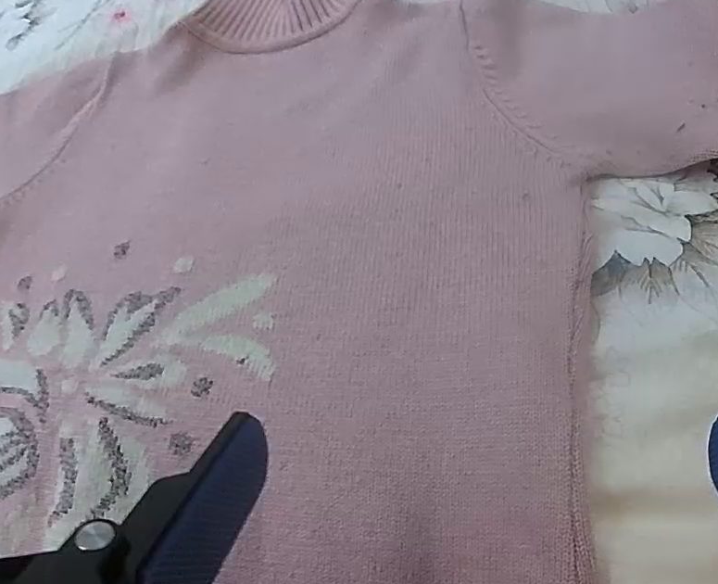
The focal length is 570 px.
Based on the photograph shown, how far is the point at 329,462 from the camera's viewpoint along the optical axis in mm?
257

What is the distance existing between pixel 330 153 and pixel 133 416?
19.7 centimetres

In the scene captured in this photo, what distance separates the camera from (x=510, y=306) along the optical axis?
27.0cm

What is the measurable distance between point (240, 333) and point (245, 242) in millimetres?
60

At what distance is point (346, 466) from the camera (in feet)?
0.836

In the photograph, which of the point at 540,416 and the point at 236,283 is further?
the point at 236,283

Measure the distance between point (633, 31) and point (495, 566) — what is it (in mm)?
354

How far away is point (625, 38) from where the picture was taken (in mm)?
338

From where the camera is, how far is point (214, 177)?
14.48 inches

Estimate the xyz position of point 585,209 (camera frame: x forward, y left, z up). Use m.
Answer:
(0.286, -0.121, 0.044)

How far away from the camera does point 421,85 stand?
35.6cm

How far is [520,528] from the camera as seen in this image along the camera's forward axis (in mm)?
222

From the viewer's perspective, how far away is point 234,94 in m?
0.408

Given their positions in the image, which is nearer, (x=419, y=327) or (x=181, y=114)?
(x=419, y=327)

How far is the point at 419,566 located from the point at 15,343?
0.931ft

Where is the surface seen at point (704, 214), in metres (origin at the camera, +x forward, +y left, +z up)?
(0.270, -0.188, 0.042)

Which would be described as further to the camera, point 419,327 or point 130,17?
point 130,17

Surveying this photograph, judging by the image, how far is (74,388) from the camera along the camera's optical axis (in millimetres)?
304

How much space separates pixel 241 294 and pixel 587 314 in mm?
185

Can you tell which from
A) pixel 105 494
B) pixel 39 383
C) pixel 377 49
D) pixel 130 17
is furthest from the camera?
pixel 130 17

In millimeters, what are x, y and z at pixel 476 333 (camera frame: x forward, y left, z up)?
(269, -56, -20)

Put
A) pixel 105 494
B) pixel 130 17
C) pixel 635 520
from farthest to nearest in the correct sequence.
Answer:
1. pixel 130 17
2. pixel 105 494
3. pixel 635 520

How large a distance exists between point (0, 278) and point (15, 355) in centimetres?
7.2
